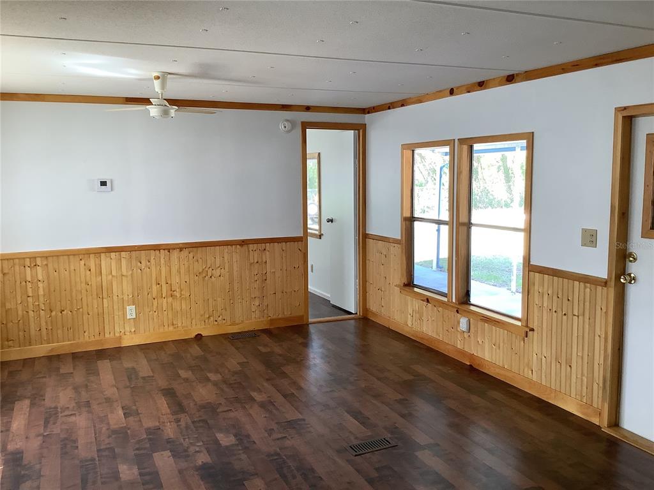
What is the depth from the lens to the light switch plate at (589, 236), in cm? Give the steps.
Edges: (589, 228), (589, 247)
Real span parallel to the image plane ≈ 12.0 cm
Span in the image = 247 - 228 = 19 px
Focal length ≈ 590 px
Distance = focal length × real span / span in the image = 590 × 12.0 / 19 = 372.6 cm
